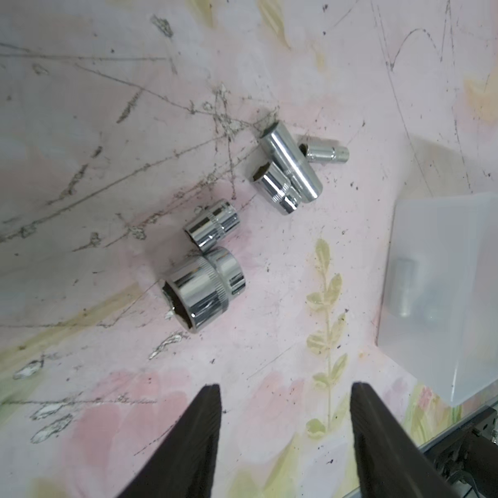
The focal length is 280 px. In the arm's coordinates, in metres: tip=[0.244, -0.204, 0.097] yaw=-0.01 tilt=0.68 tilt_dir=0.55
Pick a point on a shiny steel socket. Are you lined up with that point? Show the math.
Shiny steel socket: pixel (201, 286)
Where the gripper would land, going straight down: (205, 319)
Error right in the image ≈ -0.011 m
Error up in the image ≈ 0.028 m
Image right, in the arm's axes = (cos(yaw), sin(yaw)) = (cos(-0.01), sin(-0.01)) = (1.000, -0.010)
Image up, in the arm's axes = (-sin(yaw), cos(yaw)) = (0.010, 1.000)
Move = error right · image right + error up · image up = -0.011 · (1.000, -0.010) + 0.028 · (0.010, 1.000) = (-0.011, 0.028) m
New position = tip + move = (0.244, -0.204) + (-0.011, 0.028) = (0.233, -0.176) m
Length of the move = √((-0.011)² + 0.028²) = 0.030 m
Lined up (within 0.02 m)? 0.030 ≥ 0.02, so no
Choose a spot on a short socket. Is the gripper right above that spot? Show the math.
Short socket: pixel (272, 184)
Where the gripper would land, going straight down: (205, 319)
Error right in the image ≈ 0.034 m
Error up in the image ≈ 0.072 m
Image right, in the arm's axes = (cos(yaw), sin(yaw)) = (cos(-0.01), sin(-0.01)) = (1.000, -0.010)
Image up, in the arm's axes = (-sin(yaw), cos(yaw)) = (0.010, 1.000)
Move = error right · image right + error up · image up = 0.034 · (1.000, -0.010) + 0.072 · (0.010, 1.000) = (0.035, 0.072) m
New position = tip + move = (0.244, -0.204) + (0.035, 0.072) = (0.279, -0.132) m
Length of the move = √(0.035² + 0.072²) = 0.080 m
Lined up (within 0.02 m)? 0.080 ≥ 0.02, so no
